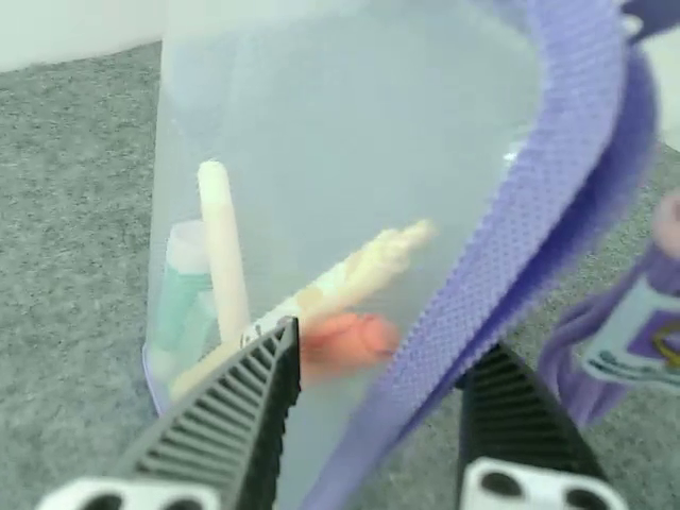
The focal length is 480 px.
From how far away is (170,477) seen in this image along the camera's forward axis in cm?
7.6

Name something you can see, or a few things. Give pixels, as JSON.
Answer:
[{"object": "cream stick", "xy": [223, 245]}, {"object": "pale twisted stick", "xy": [367, 266]}, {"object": "purple zipper band", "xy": [531, 213]}]

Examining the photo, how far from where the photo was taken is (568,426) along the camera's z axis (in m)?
0.086

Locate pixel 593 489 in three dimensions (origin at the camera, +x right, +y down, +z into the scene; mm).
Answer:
(41, 37, 75)

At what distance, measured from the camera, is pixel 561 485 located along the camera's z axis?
0.074 metres

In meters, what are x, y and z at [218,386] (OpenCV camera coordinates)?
(-0.023, 0.027, 0.099)

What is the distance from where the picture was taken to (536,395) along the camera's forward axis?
93 millimetres

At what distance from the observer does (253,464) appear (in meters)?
0.082

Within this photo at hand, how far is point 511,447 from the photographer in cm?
8.2

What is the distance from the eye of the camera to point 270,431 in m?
0.096

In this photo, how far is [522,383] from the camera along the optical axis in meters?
0.099
